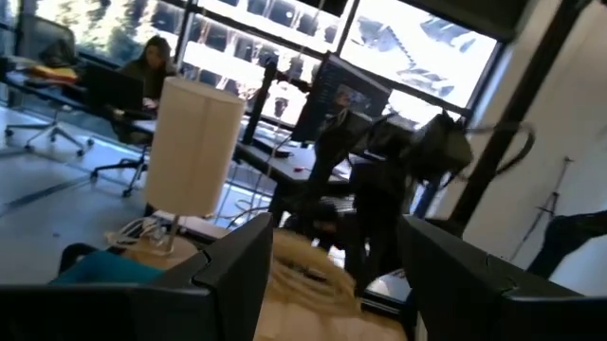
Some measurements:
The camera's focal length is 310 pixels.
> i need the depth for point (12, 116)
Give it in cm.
314.2 centimeters
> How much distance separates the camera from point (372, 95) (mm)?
1451 millimeters
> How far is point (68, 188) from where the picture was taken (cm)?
242.5 centimeters
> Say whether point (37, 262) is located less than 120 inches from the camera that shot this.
Yes
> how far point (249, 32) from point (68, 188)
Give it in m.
2.289 meters
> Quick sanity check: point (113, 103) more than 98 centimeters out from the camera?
Yes
